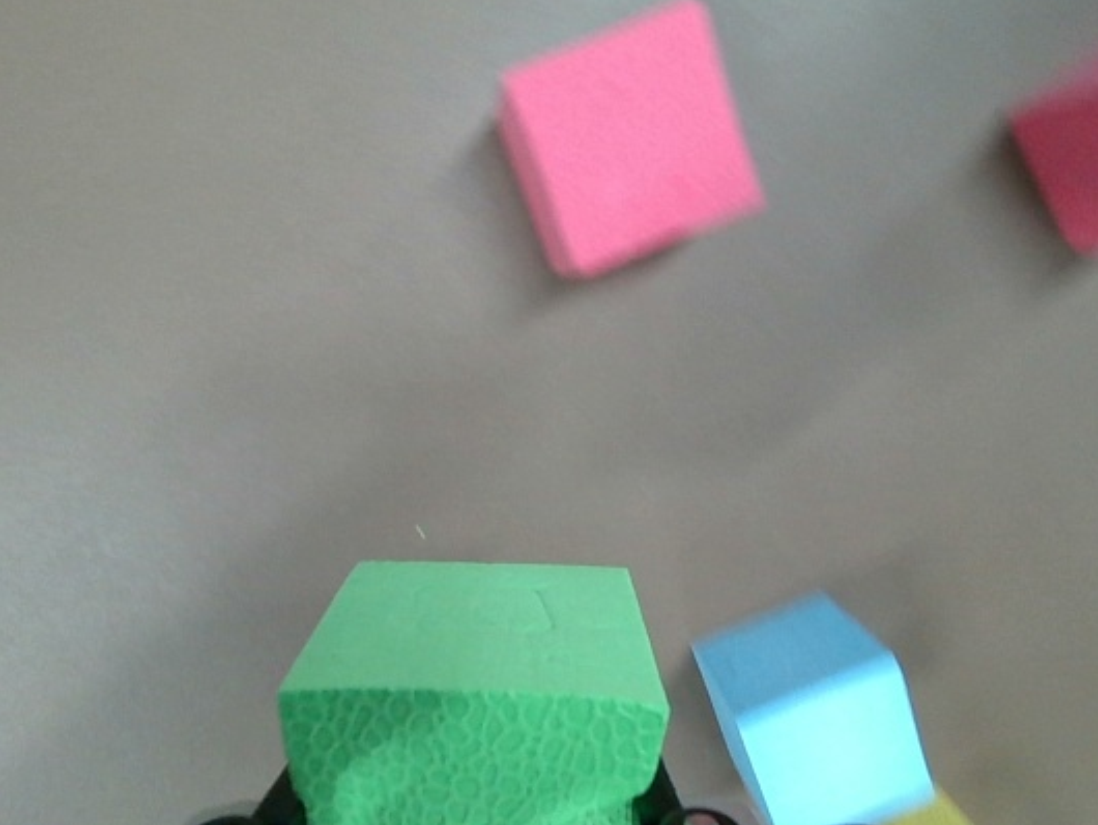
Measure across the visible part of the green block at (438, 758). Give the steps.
Real size ≈ 5.6 cm
Edges: (289, 758), (657, 758)
Size in the image = 657 - 289 = 368 px
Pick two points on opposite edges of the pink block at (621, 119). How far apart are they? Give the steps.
Real size ≈ 6.3 cm
Edges: (588, 37), (671, 243)
Size in the image = sqrt((671 - 588)^2 + (243 - 37)^2) = 222 px
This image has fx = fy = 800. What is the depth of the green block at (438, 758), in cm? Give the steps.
Depth = focal length * real size / size in the image = 800 * 5.6 / 368 = 12.2 cm
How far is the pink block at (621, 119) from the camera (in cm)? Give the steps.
Depth = focal length * real size / size in the image = 800 * 6.3 / 222 = 22.7 cm
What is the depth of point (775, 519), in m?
0.330
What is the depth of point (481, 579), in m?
0.166
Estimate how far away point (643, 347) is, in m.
0.307
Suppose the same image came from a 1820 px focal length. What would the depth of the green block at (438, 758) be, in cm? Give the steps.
Depth = focal length * real size / size in the image = 1820 * 5.6 / 368 = 27.7 cm
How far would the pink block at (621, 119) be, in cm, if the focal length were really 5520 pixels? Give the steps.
Depth = focal length * real size / size in the image = 5520 * 6.3 / 222 = 156.6 cm
